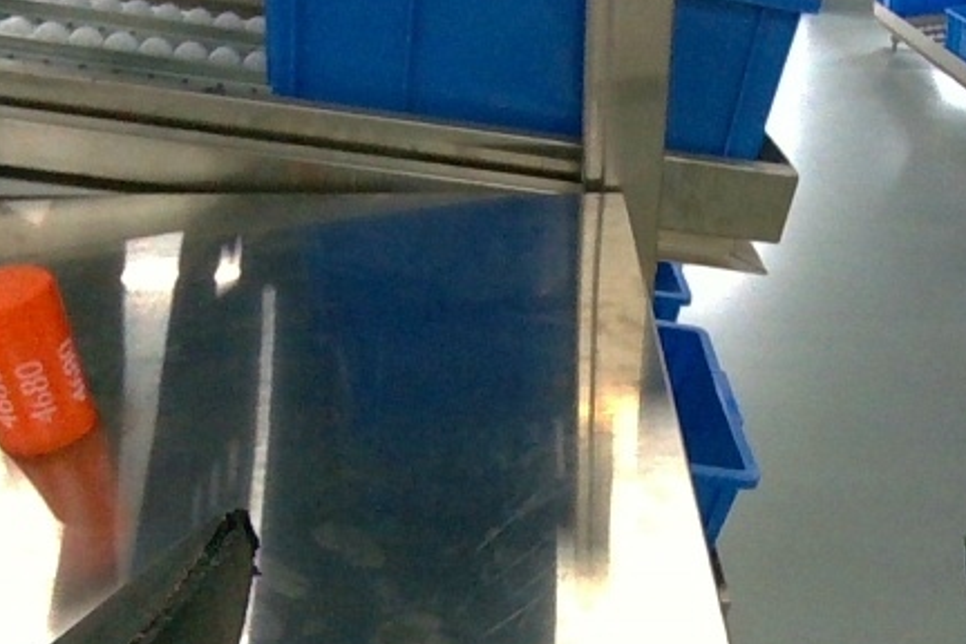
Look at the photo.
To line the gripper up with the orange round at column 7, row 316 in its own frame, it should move 24.8 centimeters to the left and 12.4 centimeters down.
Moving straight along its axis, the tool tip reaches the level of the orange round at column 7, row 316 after 27.0 centimeters.
